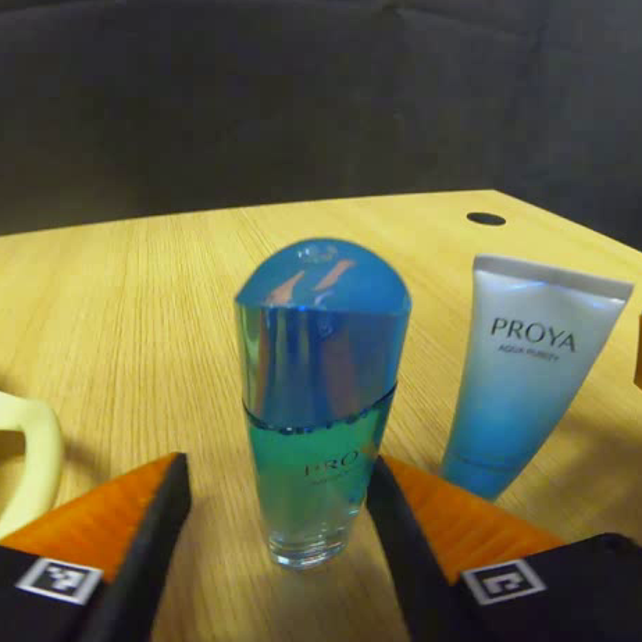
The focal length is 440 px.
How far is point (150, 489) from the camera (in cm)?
11.3
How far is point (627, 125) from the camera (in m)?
0.70
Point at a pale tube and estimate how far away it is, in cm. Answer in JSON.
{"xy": [544, 307], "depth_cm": 12.1}
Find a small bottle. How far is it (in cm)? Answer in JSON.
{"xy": [321, 300], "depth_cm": 8.3}
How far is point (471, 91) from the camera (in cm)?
61.5
